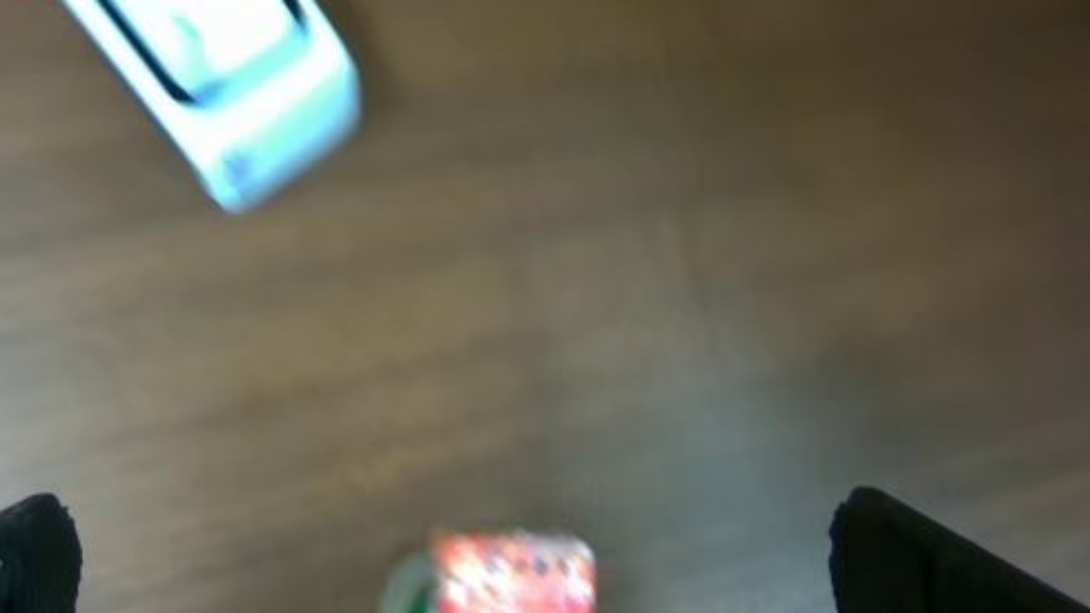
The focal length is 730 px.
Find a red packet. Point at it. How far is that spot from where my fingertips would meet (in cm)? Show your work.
Where the fingertips would meet: pixel (448, 534), depth ≈ 9.5 cm
Red packet: pixel (511, 578), depth ≈ 24.6 cm
Ahead = object depth - fingertip depth = 24.6 - 9.5 = 15.1 cm
Right of the fingertips ≈ 2.0 cm
Down from the fingertips ≈ 6.8 cm
Distance = √(ahead² + right² + down²) = √(15.1² + 2.0² + 6.8²) = 16.7 cm
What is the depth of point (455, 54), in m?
0.412
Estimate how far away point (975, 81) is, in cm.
48.9
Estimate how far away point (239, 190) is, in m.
0.355
